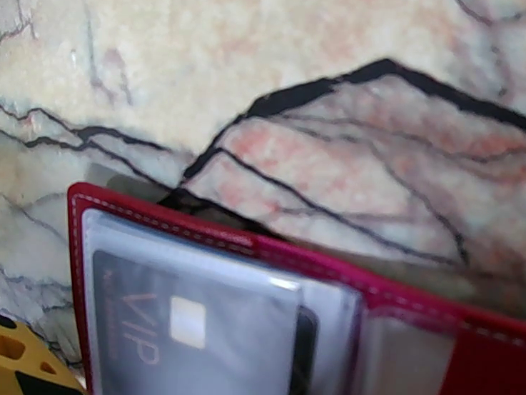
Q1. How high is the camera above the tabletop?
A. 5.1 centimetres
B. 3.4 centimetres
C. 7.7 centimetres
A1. C. 7.7 centimetres

